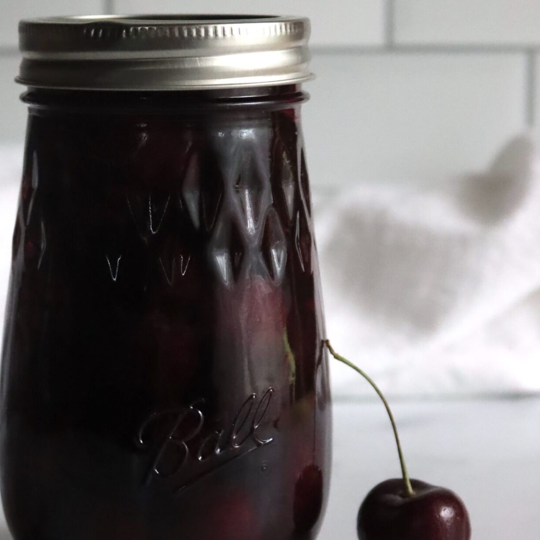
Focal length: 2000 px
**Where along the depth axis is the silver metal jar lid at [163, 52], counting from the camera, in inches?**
20.2 inches.

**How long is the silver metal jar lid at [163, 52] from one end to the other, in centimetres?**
Approximately 7.4 centimetres.

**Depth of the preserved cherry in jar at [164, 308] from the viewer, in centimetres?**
Depth: 52.3 centimetres.

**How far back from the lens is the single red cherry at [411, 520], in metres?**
Approximately 0.563 metres.

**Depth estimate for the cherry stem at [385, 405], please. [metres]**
Approximately 0.579 metres.

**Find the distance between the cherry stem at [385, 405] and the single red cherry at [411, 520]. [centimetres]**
roughly 3.5 centimetres

